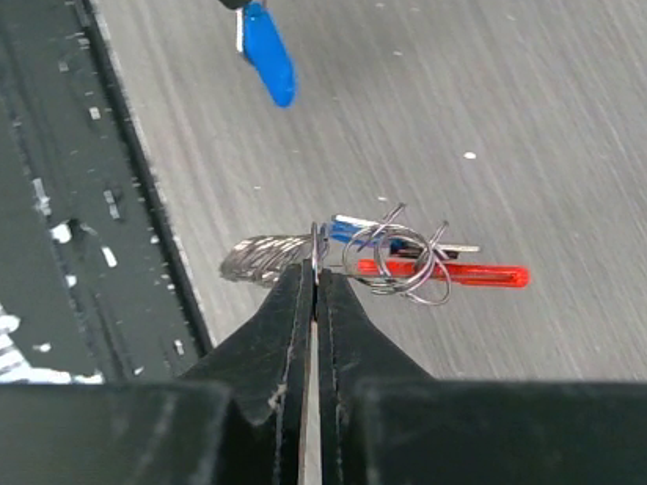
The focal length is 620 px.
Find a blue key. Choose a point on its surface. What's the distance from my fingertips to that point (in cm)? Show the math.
Where the fingertips would meet: at (314, 282), depth: about 14.9 cm
Blue key: at (266, 52), depth: about 23.3 cm
Forward = object depth - fingertip depth = 23.3 - 14.9 = 8.4 cm
Right of the fingertips: about -2.0 cm
Down from the fingertips: about -7.7 cm
Total distance = sqrt(forward^2 + right^2 + down^2) = sqrt(8.4^2 + (-2.0)^2 + (-7.7)^2) = 11.6 cm
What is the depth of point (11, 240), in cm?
37.8
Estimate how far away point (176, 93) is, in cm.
39.2
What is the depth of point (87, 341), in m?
0.37
